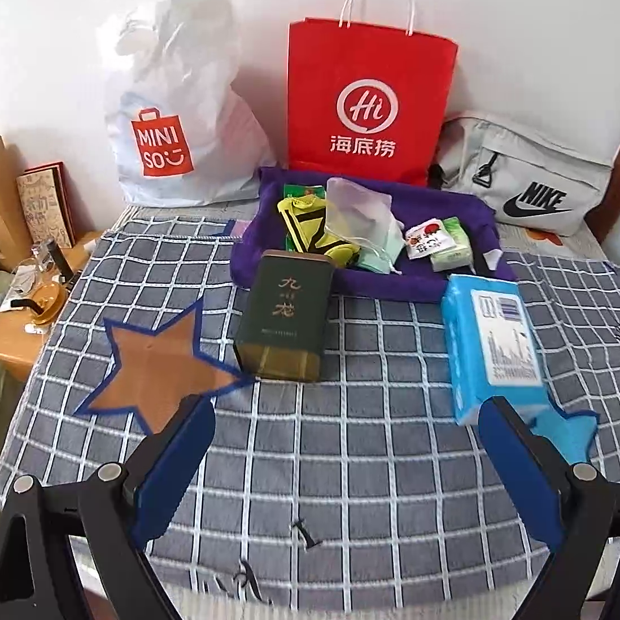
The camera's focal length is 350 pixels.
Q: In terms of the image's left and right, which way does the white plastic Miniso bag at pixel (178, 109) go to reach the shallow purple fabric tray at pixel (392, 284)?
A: Right.
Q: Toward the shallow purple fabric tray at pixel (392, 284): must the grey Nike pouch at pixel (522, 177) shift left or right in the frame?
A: Left.
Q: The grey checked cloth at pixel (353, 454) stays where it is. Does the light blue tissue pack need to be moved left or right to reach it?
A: Left.
